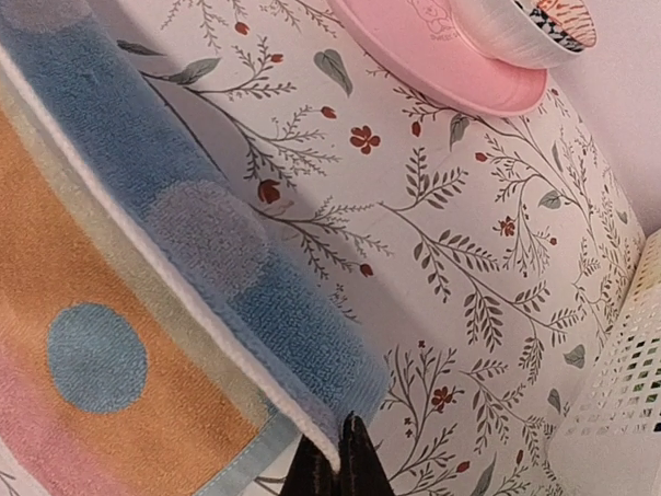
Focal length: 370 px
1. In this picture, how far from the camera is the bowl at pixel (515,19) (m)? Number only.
0.171
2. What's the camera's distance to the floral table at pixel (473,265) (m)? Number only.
0.201
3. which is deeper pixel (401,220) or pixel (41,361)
pixel (401,220)
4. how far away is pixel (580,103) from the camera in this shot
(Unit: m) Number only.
0.293
